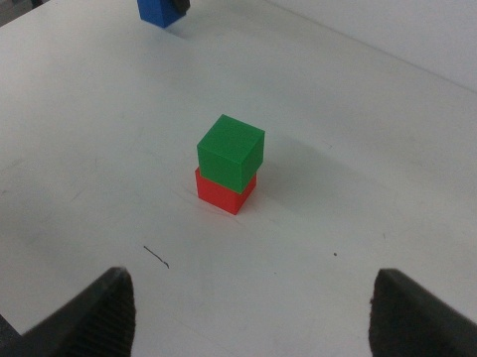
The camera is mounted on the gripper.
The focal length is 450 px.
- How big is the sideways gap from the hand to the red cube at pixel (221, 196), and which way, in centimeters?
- Left by 1.7 centimeters.
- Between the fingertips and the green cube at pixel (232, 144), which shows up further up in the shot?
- The green cube at pixel (232, 144).
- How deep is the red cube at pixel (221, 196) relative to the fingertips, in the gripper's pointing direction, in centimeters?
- 35.9 centimeters.
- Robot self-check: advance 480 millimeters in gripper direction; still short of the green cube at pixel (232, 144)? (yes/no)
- No.
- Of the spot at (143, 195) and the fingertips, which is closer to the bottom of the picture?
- The fingertips.
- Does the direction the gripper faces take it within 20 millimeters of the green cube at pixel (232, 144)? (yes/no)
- No.
